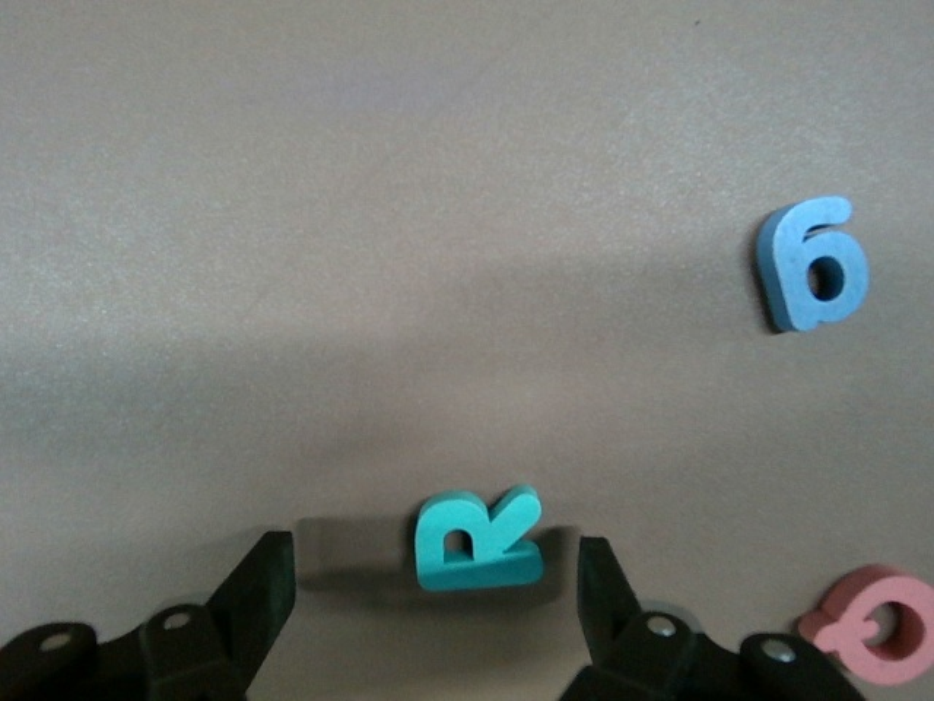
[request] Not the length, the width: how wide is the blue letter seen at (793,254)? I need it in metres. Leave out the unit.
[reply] 0.025
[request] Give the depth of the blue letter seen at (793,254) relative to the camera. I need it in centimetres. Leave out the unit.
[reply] 14.4
